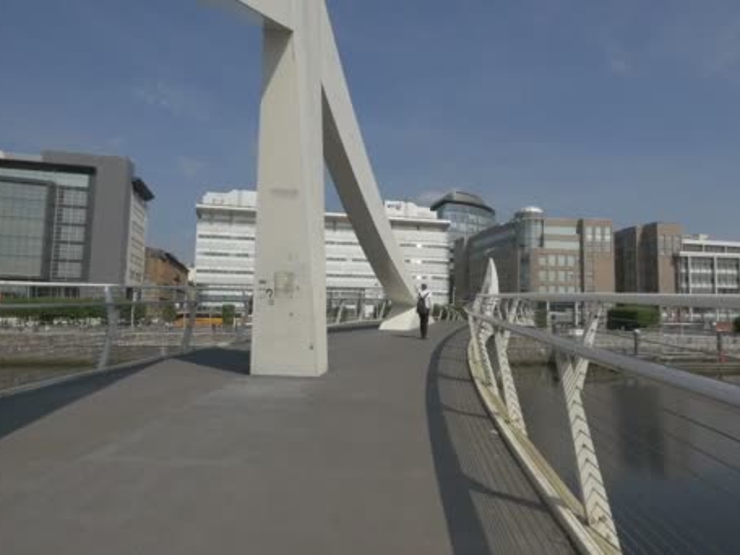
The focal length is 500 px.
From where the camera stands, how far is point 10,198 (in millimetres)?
62060

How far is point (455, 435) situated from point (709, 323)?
1.69m

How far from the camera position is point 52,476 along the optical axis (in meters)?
2.63

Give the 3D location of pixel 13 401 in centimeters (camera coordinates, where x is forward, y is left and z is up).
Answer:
(433, 292, -102)

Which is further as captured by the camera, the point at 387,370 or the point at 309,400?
the point at 387,370

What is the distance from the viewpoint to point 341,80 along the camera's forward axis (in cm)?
921

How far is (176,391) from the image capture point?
15.5ft

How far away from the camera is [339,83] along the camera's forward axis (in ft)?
29.5

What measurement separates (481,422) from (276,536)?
207 cm

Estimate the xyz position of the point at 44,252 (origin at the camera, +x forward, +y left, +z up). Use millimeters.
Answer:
(63546, 39269, 3054)

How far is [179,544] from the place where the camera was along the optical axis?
1940 millimetres

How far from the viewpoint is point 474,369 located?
606 centimetres

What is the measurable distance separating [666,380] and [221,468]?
2.26 metres

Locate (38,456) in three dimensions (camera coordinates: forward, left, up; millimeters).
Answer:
(2944, 1854, -1008)

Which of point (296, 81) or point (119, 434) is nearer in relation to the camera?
point (119, 434)

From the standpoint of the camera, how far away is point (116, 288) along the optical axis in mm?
6634

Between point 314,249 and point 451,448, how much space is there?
3356 millimetres

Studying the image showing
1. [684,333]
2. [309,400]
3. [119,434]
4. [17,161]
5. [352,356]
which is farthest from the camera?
[17,161]

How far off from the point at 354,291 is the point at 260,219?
15.5 meters

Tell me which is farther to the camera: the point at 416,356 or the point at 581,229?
the point at 581,229

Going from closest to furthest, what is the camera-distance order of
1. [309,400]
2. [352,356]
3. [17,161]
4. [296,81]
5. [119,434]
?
[119,434]
[309,400]
[296,81]
[352,356]
[17,161]

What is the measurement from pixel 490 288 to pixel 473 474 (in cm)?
780

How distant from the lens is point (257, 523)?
209 centimetres
